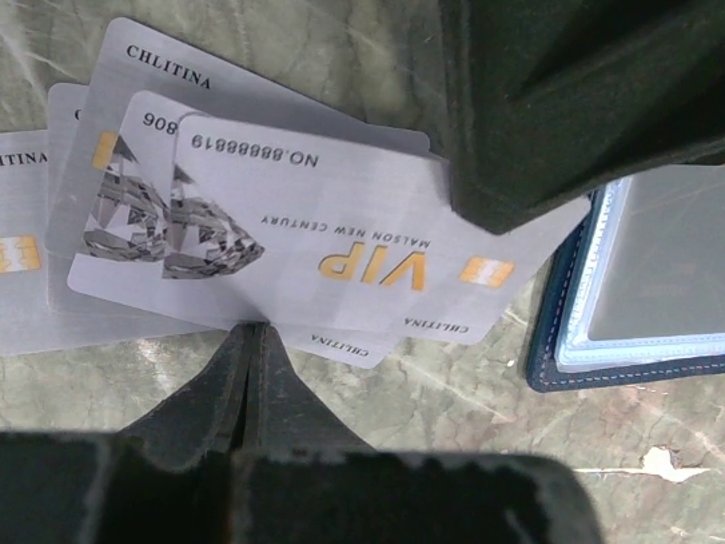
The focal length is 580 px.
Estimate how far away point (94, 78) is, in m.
0.118
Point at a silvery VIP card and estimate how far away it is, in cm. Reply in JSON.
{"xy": [318, 238], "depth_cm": 13.2}
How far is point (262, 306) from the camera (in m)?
0.145
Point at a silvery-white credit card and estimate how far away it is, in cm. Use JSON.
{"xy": [146, 62], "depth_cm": 11.8}
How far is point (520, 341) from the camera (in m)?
0.171
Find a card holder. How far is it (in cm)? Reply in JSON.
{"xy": [546, 380], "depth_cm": 17.2}
